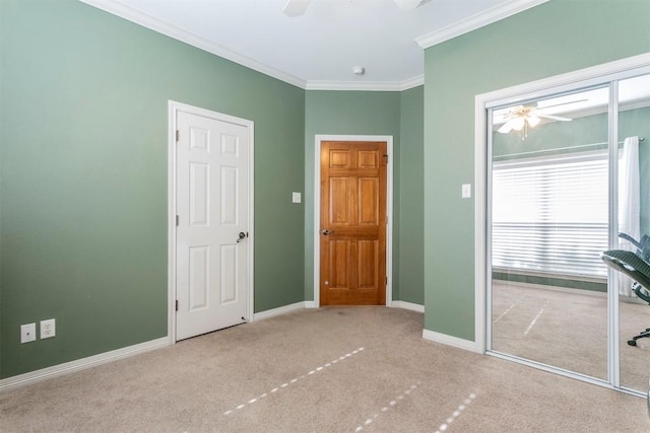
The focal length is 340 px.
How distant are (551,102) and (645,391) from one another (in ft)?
6.43

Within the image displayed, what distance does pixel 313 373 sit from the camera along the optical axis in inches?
94.0

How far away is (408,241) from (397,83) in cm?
195

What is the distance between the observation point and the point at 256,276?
370 centimetres

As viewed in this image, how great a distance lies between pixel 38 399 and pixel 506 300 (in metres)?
3.27

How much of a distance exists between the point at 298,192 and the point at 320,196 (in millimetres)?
285

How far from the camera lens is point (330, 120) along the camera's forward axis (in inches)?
167

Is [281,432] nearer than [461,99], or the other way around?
[281,432]

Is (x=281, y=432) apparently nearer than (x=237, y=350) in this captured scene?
Yes

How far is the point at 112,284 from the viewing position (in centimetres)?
262

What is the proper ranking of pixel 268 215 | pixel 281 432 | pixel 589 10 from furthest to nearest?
pixel 268 215 → pixel 589 10 → pixel 281 432

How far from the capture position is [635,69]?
6.88ft

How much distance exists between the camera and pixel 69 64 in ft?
7.91

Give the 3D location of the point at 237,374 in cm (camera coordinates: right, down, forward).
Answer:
(-61, 111, 237)

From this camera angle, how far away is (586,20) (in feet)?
7.41

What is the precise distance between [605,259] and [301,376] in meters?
1.98

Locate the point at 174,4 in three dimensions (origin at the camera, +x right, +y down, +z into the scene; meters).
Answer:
(-1.17, -1.65, 2.64)

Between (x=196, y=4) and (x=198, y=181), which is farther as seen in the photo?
(x=198, y=181)

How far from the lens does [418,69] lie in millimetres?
3791

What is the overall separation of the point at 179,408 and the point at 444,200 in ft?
8.21

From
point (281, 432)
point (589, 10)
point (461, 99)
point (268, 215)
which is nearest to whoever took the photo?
point (281, 432)

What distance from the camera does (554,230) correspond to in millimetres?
2496

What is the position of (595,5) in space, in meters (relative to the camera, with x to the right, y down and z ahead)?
(1.77, -1.38, 2.22)
